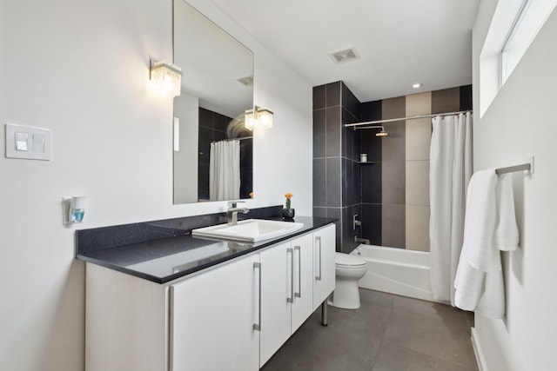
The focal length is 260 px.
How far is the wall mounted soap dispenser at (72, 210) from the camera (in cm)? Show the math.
Opposite edges: (74, 196), (74, 224)
Actual span ≈ 11.8 cm
Apparent span = 224 - 196 = 28 px
Depth = focal length · actual span / apparent span = 260 · 11.8 / 28 = 109.6 cm
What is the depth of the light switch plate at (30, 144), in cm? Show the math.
Opposite edges: (5, 142), (51, 142)
Actual span ≈ 17.5 cm
Apparent span = 51 - 5 = 46 px
Depth = focal length · actual span / apparent span = 260 · 17.5 / 46 = 98.9 cm
